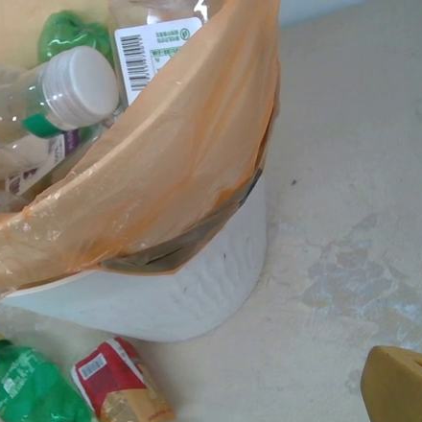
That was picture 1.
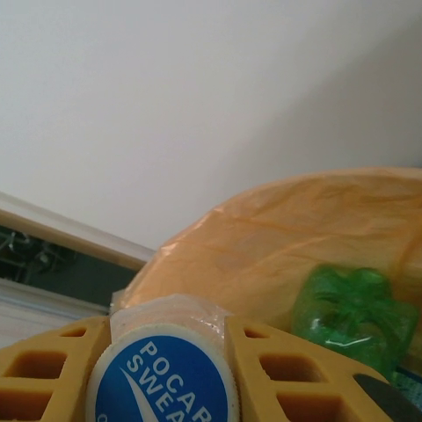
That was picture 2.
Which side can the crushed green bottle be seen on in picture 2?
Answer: Right
